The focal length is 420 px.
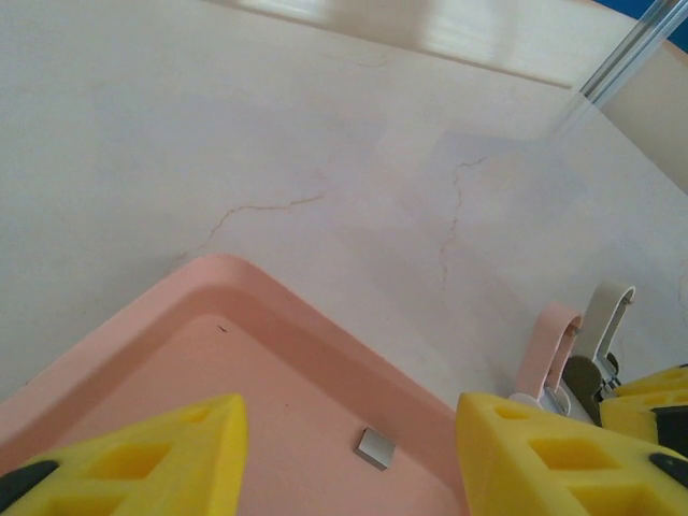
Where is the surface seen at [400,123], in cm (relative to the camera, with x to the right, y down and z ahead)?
(5.7, -13.6, 42.9)

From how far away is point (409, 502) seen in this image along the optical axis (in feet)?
0.643

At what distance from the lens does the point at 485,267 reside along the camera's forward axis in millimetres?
334

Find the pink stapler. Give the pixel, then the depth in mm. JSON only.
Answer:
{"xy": [545, 344], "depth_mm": 230}

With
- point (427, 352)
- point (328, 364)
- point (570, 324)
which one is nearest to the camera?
point (328, 364)

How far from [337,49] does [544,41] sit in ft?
1.288

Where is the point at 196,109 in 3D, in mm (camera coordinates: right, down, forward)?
(-113, -112, 319)

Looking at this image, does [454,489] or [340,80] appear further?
[340,80]

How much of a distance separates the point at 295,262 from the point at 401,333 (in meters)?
0.079

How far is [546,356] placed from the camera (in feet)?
0.753

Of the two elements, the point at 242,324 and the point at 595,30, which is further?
the point at 595,30

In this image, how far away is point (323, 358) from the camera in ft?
0.666

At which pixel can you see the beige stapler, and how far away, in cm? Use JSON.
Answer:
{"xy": [602, 314], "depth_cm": 26.3}

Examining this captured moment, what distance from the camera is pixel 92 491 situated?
58mm

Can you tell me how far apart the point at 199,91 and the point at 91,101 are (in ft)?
0.262

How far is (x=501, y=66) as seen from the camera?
675 millimetres

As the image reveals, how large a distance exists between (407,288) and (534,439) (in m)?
0.217

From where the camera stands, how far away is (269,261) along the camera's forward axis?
0.256m

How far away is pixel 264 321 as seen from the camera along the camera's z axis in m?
0.208
